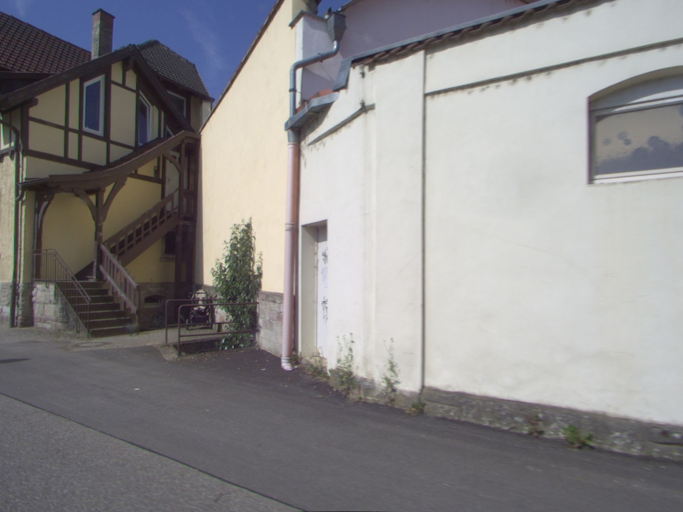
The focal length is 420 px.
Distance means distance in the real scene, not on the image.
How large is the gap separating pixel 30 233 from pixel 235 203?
5969 millimetres

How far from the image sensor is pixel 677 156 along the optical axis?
3.64 meters

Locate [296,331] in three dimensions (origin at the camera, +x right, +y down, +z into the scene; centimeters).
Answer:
(-73, 116, 670)

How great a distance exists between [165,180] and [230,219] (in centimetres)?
555

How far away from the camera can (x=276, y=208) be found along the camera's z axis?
7.75 meters

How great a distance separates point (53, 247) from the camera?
468 inches

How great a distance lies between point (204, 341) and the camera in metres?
9.16

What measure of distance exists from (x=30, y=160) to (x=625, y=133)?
13.5 m

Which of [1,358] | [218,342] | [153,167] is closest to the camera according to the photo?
[1,358]

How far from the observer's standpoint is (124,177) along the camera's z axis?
40.6 feet

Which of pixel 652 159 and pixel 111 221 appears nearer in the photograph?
pixel 652 159

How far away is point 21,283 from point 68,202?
2487 mm

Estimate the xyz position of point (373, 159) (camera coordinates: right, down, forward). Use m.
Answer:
(0.38, -1.09, 4.97)

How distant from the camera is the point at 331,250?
575 centimetres

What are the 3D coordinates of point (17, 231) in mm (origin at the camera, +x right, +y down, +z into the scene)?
(-8681, -636, 11250)

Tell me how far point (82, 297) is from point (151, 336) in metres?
2.32

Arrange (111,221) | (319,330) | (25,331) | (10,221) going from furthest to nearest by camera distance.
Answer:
(111,221)
(10,221)
(25,331)
(319,330)

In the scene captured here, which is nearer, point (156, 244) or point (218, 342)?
point (218, 342)

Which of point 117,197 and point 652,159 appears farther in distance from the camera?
point 117,197

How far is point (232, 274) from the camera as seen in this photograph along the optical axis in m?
8.88

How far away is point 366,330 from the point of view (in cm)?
494

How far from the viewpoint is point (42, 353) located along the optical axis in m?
7.59

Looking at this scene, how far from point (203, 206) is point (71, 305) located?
5014 millimetres
